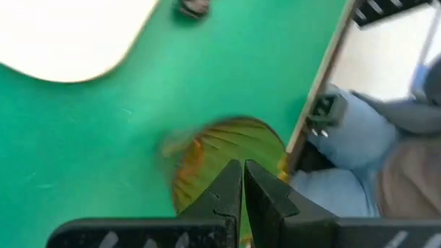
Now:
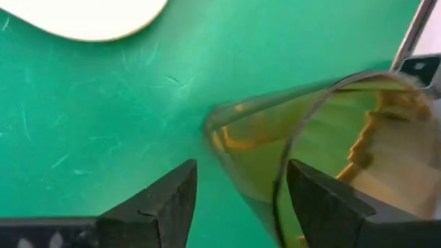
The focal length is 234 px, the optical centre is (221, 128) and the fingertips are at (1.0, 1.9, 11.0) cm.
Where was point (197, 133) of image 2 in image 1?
[148, 153]
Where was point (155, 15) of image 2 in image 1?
[118, 64]
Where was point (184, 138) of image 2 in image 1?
[137, 157]
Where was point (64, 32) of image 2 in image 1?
[43, 76]
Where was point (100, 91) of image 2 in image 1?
[71, 121]
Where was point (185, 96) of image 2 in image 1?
[138, 124]
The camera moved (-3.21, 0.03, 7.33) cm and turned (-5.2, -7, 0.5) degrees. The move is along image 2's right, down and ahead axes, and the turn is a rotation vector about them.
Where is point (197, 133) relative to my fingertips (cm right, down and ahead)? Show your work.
Same point in image 1: (148, 153)
Lens distortion: small
Corrected for the turn = (148, 153) rotated by (5.2, 7, -0.5) degrees = (179, 132)
Disparity in x = 179 - 197 = -18 px
Pixels from centre = 179 - 221 = -42 px
Depth = (focal length × move right - pixels from centre × move ahead) / disparity = (234 × (-3.21) - (-42) × 7.33) / (-18) = (-751.14 - (-307.86)) / (-18) = -443.28 / (-18) = 24.6 cm
Right of the camera = (x - centre x) × depth / focal length = (197 - 221) × 24.6 / 234 = -2.5 cm
Down from the camera = (y - centre y) × depth / focal length = (133 - 128) × 24.6 / 234 = 0.5 cm
From the fingertips = (right, down, depth) - fingertips = (-2.5, 0.5, 24.6) - (1.0, 1.9, 11.0) = (-3.5, -1.4, 13.6) cm
Would the fingertips close on that exact spot? no
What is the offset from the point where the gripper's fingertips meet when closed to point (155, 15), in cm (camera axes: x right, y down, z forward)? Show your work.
Same point in image 1: (118, 64)
Lens distortion: small
Corrected for the turn = (118, 64) rotated by (5.2, 7, -0.5) degrees = (148, 45)
Disparity in y = 45 - 15 = 30 px
Pixels from centre = 45 - 128 = -83 px
Depth = (focal length × move down - pixels from centre × move ahead) / disparity = (234 × 0.03 - (-83) × 7.33) / 30 = (7.02 - (-608.39)) / 30 = 615.41 / 30 = 20.5 cm
Right of the camera ≈ -5.9 cm
Down from the camera ≈ -10.0 cm
From the fingertips = (right, down, depth) - fingertips = (-5.9, -10.0, 20.5) - (1.0, 1.9, 11.0) = (-6.9, -11.9, 9.5) cm
Would the fingertips close on that exact spot? no
